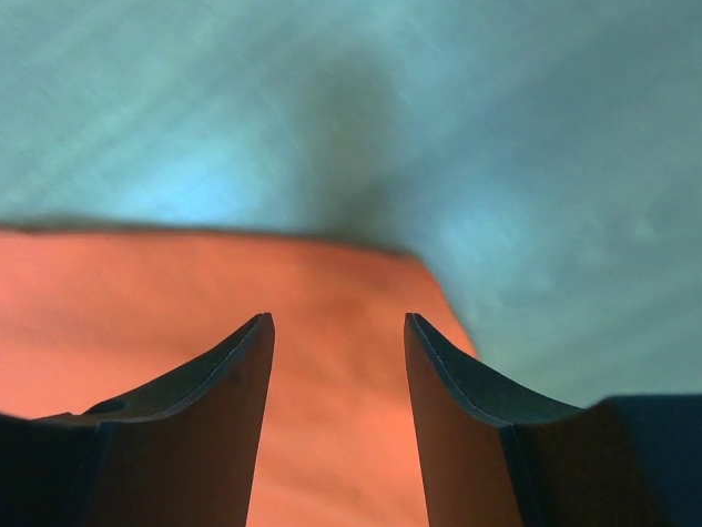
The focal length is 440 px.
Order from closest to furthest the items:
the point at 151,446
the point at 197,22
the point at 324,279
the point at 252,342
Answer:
1. the point at 151,446
2. the point at 252,342
3. the point at 197,22
4. the point at 324,279

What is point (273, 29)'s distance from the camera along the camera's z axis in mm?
149

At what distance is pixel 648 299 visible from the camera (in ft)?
0.611

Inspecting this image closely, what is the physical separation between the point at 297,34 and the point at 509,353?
0.516 ft

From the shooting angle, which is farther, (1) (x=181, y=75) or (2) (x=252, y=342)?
(1) (x=181, y=75)

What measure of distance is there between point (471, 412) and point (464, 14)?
0.136 metres

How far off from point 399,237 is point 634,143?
0.096m

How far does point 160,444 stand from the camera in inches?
2.58

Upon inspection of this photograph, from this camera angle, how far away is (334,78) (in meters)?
0.155

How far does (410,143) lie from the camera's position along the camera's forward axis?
16.3 centimetres

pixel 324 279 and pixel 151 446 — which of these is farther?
pixel 324 279

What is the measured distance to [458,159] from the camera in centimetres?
16.5

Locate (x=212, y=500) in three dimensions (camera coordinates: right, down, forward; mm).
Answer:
(-28, 48, 87)

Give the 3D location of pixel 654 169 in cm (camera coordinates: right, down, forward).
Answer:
(11.8, -3.7, 16.6)

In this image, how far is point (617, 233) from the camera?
0.176m

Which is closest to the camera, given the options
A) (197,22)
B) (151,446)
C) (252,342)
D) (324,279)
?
(151,446)

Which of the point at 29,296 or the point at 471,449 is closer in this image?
the point at 471,449

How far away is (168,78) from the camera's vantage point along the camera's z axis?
155mm

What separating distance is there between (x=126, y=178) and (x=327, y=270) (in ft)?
0.282

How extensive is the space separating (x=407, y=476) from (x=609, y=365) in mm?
113

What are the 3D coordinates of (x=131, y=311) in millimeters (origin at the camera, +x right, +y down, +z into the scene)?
(-96, 21, 189)

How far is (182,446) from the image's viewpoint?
0.073m

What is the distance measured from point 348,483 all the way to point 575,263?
0.155 metres
